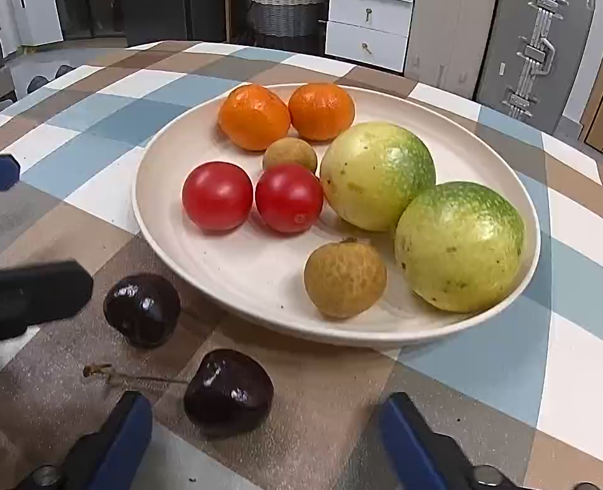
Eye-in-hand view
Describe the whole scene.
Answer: A round cream plate holds two orange citrus fruits, two red tomato-like fruits, two large green-yellow fruits and two small brown round fruits. Two dark cherries lie on the checked tablecloth in front of the plate, with parts of a gripper at the edges of the view. Behind the table are white drawers and a grey case with metal latches.
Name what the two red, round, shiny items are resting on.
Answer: A cream plate
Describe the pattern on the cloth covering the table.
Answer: It has a check pattern of blue, brown and white squares.
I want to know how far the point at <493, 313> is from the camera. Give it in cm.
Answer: ~13.3 cm.
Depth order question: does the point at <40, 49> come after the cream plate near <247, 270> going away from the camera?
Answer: Yes.
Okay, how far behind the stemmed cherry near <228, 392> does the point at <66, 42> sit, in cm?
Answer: ~234.2 cm.
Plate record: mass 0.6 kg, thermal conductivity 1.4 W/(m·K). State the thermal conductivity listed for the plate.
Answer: 1.4 W/(m·K)
